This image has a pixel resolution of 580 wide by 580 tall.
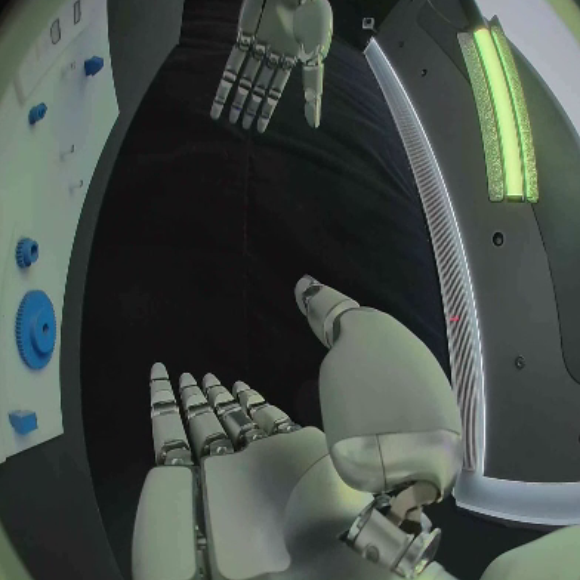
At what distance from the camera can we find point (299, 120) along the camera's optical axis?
0.801 m

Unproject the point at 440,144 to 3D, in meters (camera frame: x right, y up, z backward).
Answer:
(1.052, 0.876, -1.052)

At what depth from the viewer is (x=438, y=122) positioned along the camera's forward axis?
1.044 meters

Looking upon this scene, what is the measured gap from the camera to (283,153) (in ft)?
2.264

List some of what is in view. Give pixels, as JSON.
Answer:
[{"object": "gear", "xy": [36, 329]}]

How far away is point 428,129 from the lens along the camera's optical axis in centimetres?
113.5

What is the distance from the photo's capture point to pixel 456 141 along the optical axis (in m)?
0.932

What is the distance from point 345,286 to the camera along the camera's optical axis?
0.610m

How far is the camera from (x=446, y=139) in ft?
3.295

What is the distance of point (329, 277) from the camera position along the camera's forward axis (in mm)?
597
